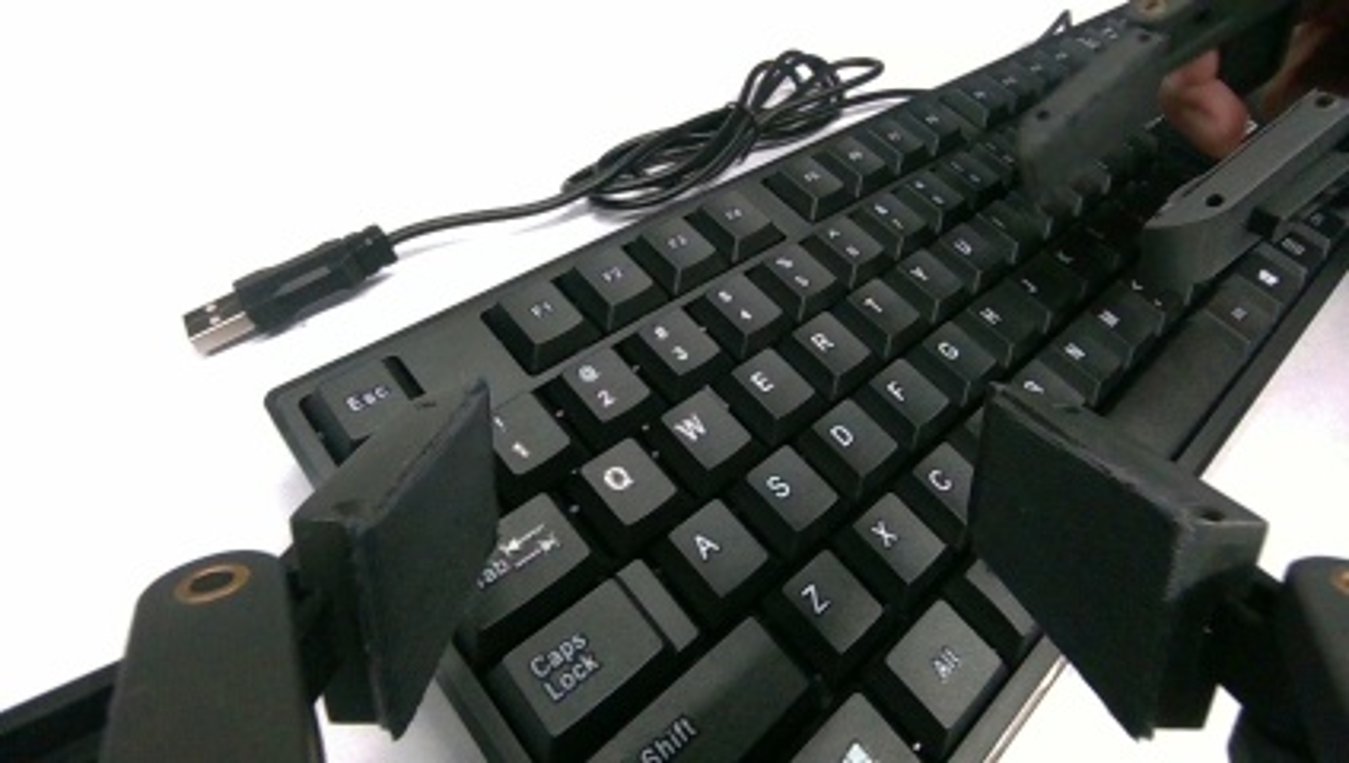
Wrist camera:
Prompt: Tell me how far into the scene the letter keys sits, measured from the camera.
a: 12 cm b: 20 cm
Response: a

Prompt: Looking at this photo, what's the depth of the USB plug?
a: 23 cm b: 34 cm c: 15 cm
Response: c

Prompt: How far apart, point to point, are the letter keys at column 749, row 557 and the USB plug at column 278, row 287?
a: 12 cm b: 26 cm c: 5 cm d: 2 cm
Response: a

